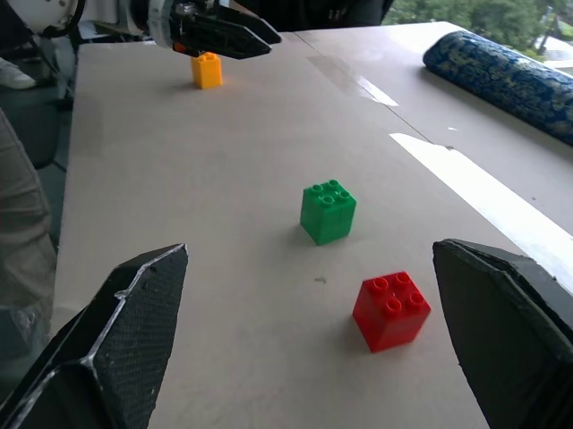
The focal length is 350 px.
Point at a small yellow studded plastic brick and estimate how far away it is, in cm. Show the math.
Pixel: (208, 70)
Endpoints: (192, 71), (221, 70)
Apparent span = sqrt((221 - 192)^2 + (71 - 70)^2) = 29 px
Real span: about 3.9 cm
Depth = focal length * real span / apparent span = 350 * 3.9 / 29 = 47.1 cm
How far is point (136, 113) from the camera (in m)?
0.423
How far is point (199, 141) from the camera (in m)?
0.379
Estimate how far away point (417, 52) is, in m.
0.602
